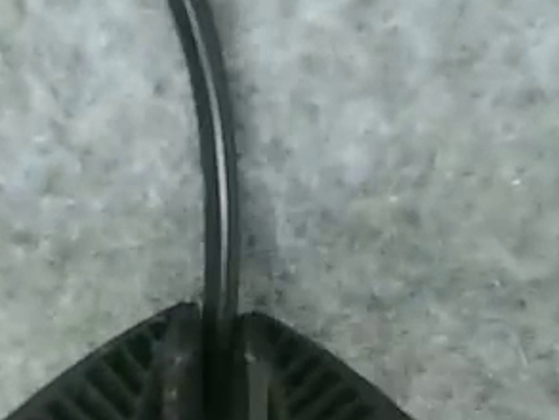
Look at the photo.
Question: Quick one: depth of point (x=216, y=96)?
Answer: Roughly 0.107 meters.

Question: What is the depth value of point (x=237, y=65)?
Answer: 0.110 meters from the camera.

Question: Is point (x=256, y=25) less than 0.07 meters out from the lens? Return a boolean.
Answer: false

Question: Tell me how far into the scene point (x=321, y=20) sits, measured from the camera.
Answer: Close to 0.109 meters.

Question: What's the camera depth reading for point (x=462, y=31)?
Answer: The depth is 0.111 meters.

